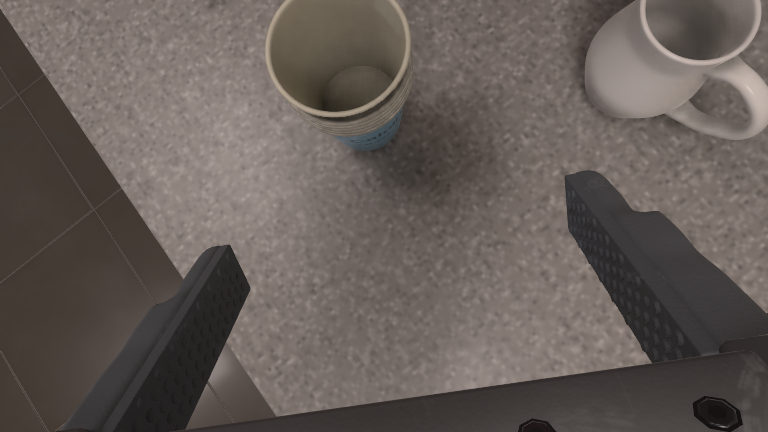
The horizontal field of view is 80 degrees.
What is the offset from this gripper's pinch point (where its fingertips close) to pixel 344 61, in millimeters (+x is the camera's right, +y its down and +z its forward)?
(-32, -116, 172)

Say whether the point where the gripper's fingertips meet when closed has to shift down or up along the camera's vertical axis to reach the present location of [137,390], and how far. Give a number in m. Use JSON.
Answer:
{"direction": "down", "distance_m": 0.032}

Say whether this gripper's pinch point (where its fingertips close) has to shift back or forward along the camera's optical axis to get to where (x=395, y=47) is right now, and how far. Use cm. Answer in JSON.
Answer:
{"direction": "forward", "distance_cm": 12.7}

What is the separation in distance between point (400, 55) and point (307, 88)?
0.068m

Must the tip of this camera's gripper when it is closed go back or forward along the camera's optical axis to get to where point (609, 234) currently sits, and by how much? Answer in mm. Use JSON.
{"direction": "back", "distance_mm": 44}

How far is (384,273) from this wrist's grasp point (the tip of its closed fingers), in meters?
0.197

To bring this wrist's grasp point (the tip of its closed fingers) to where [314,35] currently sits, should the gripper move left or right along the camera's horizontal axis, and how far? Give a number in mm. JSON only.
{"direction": "left", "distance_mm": 47}

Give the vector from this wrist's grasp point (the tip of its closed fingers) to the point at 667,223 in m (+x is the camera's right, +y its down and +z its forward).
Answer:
(0.062, -0.005, -0.047)

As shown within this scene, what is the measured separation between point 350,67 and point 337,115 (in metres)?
0.110

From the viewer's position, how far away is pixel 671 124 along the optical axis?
13.43 inches

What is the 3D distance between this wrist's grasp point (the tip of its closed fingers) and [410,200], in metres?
0.200

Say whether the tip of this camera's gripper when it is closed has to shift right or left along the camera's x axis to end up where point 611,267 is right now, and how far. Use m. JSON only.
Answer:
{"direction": "right", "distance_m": 0.051}

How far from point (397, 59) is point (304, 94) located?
6.3cm

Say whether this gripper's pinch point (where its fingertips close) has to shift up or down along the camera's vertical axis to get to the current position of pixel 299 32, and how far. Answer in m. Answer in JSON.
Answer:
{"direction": "up", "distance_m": 0.115}

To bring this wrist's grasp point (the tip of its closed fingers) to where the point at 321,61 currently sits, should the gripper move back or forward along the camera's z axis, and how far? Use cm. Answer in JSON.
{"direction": "forward", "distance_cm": 15.6}

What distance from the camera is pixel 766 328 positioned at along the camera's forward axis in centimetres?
7.7

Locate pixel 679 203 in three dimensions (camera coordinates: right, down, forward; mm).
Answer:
(214, -9, 334)

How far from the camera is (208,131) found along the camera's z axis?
1.227ft

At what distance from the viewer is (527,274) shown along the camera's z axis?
1.111 feet

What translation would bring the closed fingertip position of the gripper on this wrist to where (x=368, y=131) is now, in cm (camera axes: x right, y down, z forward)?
(-1.3, -5.7, 12.0)
